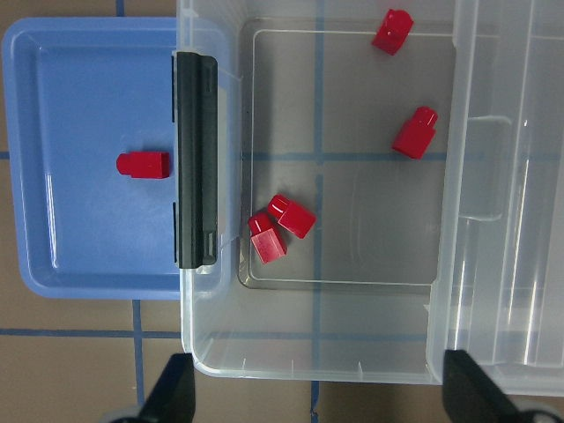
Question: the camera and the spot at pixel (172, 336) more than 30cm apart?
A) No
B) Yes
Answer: B

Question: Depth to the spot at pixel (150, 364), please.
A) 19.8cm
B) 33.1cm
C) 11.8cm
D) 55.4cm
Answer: D

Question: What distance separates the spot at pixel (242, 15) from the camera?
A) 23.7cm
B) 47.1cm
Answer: B

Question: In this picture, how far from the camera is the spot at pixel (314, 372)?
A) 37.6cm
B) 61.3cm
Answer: A

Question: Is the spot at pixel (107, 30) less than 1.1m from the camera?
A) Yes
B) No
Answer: A

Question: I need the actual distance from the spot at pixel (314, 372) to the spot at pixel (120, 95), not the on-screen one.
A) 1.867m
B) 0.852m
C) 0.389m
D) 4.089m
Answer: C

